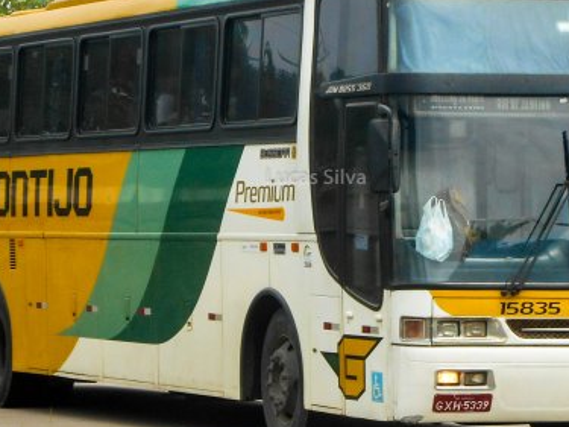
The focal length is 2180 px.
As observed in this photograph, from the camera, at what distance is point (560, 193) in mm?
14421

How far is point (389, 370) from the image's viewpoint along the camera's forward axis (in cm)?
1421

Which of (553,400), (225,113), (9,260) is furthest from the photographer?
(9,260)

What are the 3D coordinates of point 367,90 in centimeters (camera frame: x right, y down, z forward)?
(56, -82, 1461)

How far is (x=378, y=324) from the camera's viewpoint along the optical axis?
47.2 ft

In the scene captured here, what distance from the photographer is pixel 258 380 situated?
16355 mm

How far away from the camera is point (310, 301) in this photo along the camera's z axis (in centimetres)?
1528

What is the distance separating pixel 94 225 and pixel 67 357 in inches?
53.3

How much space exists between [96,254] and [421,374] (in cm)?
573

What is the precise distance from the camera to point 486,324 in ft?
46.4

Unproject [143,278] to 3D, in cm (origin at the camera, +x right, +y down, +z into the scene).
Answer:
(-117, 54, 1817)

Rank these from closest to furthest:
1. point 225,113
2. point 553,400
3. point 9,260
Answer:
point 553,400, point 225,113, point 9,260

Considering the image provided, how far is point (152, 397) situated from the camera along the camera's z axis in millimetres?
22853

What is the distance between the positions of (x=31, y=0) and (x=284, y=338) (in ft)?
154

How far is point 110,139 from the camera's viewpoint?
18.8m

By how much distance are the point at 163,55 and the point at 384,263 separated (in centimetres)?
436

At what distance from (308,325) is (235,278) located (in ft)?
4.55

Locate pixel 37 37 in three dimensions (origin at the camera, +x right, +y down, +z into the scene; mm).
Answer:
(-2337, -1663, 20636)

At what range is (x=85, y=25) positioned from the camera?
19.6 m

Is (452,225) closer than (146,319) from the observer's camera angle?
Yes

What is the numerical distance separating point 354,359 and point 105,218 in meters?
4.81

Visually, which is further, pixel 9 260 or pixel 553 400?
pixel 9 260

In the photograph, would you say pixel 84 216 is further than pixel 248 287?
Yes
